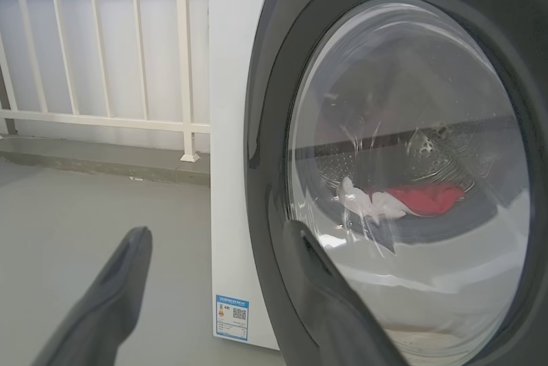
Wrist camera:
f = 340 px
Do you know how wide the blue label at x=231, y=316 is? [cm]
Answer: approximately 6.3 centimetres
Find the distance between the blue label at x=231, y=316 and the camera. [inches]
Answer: approximately 24.7 inches
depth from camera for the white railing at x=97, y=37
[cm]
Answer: approximately 114.8 centimetres
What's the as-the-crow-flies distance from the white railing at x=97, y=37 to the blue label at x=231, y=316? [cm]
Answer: approximately 99.7 centimetres
